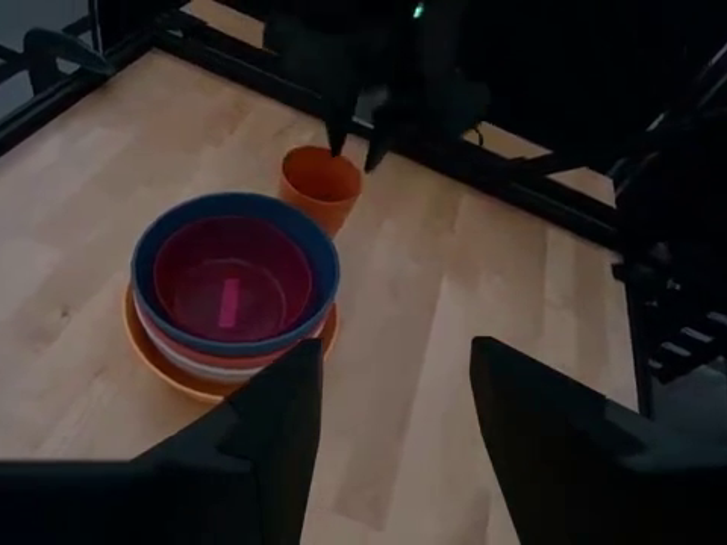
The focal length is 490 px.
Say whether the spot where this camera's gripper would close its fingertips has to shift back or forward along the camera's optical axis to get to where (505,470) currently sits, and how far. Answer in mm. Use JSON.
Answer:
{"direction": "back", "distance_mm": 21}

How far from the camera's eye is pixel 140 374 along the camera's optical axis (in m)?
0.39

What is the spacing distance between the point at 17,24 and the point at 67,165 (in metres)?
1.99

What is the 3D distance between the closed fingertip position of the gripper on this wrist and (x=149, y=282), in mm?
281

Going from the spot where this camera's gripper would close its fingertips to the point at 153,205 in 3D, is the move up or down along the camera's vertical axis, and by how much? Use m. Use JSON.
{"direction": "up", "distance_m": 0.090}

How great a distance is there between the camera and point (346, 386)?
1.451 feet

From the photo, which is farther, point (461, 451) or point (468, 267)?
point (468, 267)

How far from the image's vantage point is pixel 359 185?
45.9cm

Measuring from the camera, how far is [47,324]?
393 millimetres

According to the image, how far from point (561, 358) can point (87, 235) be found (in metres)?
0.50

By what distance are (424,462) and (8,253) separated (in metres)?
0.41

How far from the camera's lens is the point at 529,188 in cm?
70.7

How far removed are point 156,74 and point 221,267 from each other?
36.1cm

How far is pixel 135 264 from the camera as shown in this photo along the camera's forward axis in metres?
0.33

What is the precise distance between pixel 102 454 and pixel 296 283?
192 mm

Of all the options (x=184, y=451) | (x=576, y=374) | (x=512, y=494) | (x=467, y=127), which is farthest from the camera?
(x=576, y=374)

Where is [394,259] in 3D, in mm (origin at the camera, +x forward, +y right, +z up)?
(557, 35, 15)

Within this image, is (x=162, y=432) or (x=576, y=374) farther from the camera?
(x=576, y=374)

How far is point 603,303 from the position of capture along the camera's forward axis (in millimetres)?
623

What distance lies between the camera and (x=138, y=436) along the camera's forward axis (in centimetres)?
36.3

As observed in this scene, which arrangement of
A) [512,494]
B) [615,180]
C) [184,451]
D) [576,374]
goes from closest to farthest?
1. [184,451]
2. [512,494]
3. [576,374]
4. [615,180]

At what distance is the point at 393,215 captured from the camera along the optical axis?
1.977 ft

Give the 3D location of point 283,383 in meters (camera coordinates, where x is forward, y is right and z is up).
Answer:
(0.081, -0.013, -0.018)

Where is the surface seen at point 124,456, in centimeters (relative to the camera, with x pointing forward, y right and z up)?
(35.3, -17.6, -13.5)

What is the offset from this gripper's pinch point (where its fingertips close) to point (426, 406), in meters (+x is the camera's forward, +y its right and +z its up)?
(0.346, 0.051, -0.104)

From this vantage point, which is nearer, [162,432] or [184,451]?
[184,451]

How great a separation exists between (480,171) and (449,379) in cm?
33.4
